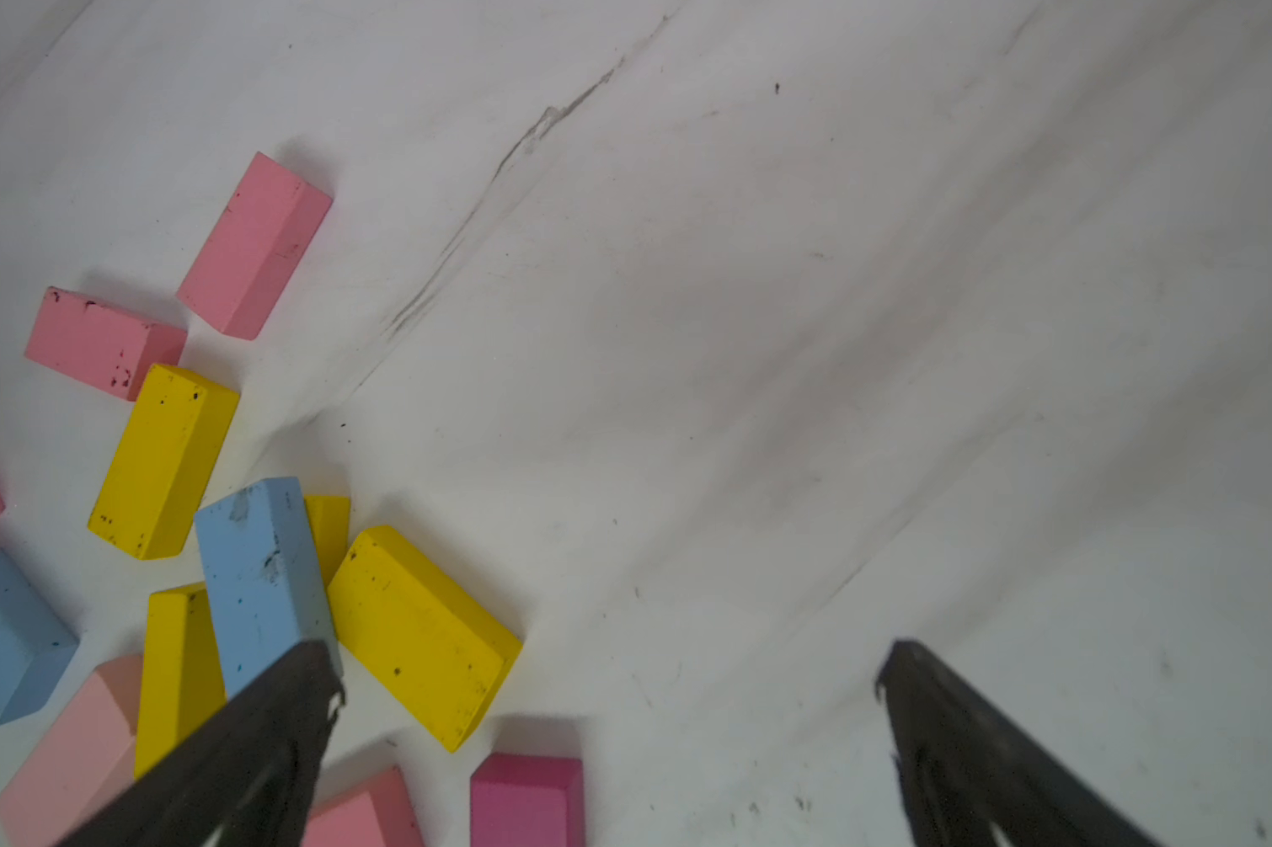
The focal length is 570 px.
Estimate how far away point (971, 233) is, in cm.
16.5
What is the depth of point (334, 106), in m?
0.23
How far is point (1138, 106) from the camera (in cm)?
16.0
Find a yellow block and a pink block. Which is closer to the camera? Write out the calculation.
Yellow block: at (427, 641), depth: about 16.8 cm
Pink block: at (275, 213), depth: about 20.8 cm
Compare the depths: 16.8 < 20.8
Answer: yellow block
